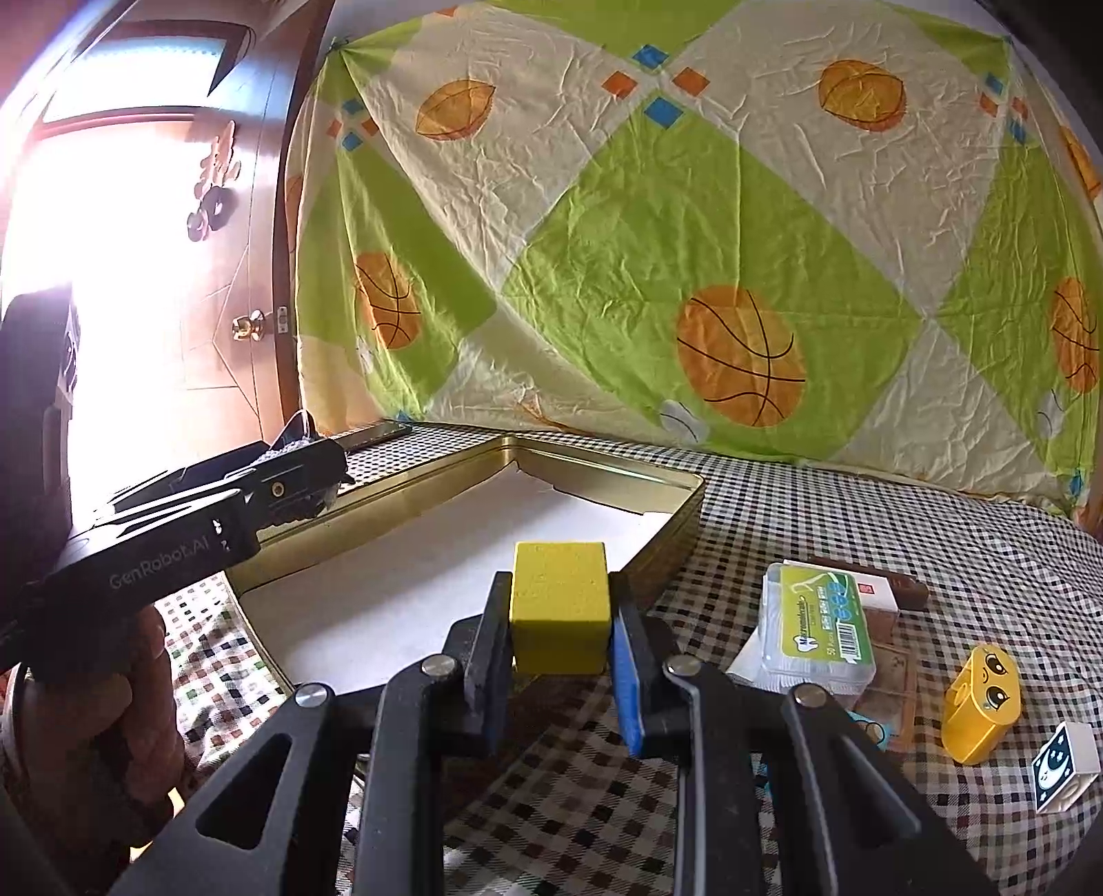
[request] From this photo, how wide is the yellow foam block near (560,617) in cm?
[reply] Around 2.4 cm across.
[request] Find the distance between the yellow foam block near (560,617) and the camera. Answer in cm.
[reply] Depth: 9.6 cm.
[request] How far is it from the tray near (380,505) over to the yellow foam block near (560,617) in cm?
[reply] Roughly 24.3 cm.
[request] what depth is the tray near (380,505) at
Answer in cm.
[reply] Roughly 29.9 cm from the viewpoint.
